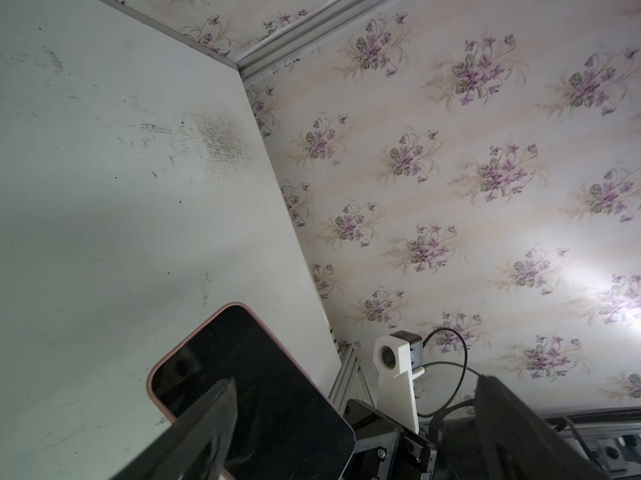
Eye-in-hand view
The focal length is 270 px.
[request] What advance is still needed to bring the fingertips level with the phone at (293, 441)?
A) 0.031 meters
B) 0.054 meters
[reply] B
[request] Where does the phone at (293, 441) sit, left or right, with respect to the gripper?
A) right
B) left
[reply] B
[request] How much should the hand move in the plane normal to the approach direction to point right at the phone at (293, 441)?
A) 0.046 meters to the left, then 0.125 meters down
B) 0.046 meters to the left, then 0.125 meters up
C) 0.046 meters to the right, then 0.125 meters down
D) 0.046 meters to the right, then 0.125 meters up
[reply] A
